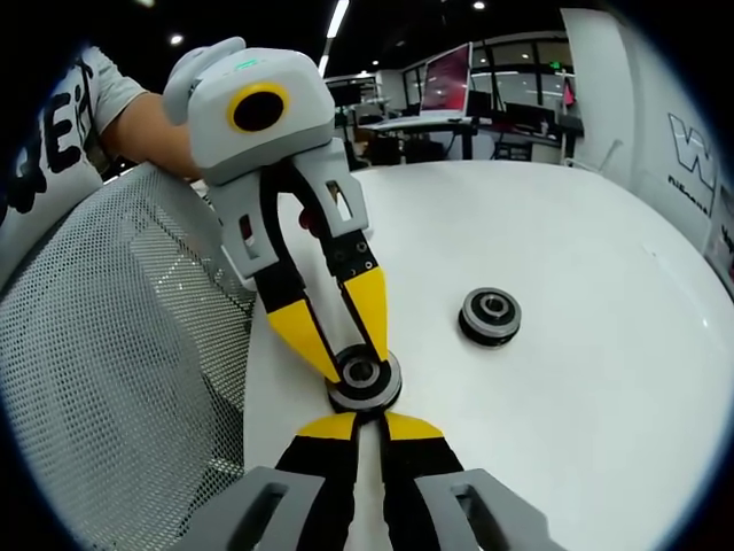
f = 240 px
point x=422, y=344-point x=255, y=127 closer to camera ... Point x=255, y=127
distance from camera to point x=381, y=425 ... 11.4 centimeters
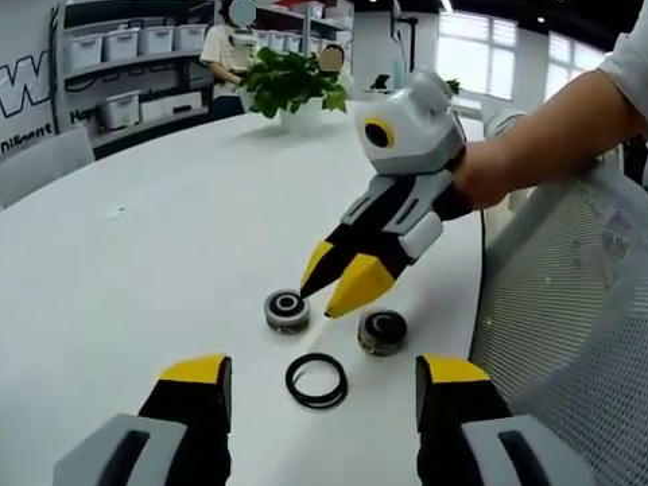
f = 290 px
point x=489, y=16-point x=272, y=343 closer to camera ... Point x=272, y=343
distance from camera to point x=505, y=144 ... 21.1 centimeters
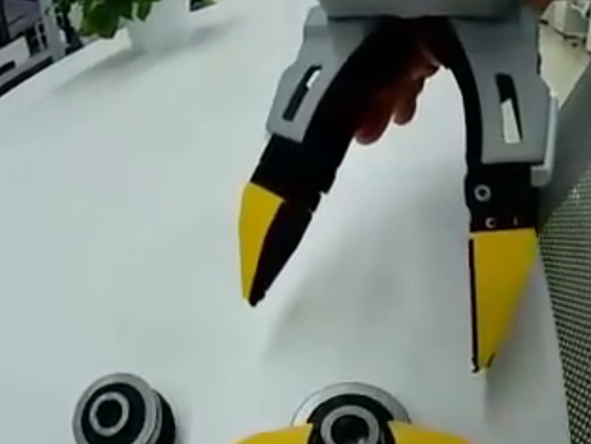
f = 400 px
point x=539, y=365-point x=416, y=78 closer to camera ... Point x=539, y=365
distance from camera to point x=430, y=23 ... 14.2 centimeters
